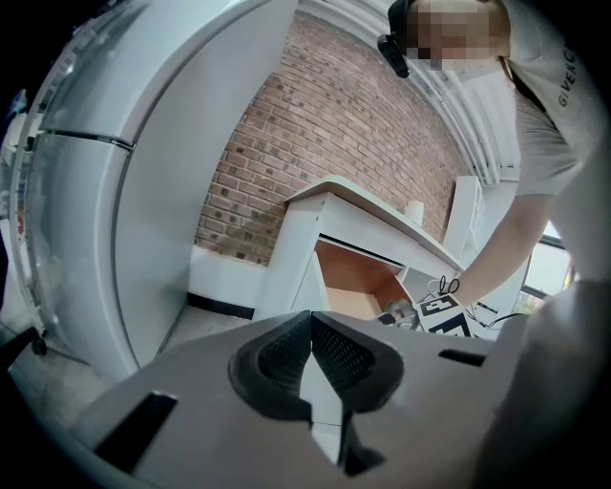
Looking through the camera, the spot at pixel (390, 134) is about 84.7 centimetres away.
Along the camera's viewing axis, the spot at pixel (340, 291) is 37.9 centimetres out.
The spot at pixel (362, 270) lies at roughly 35.3 centimetres from the camera.
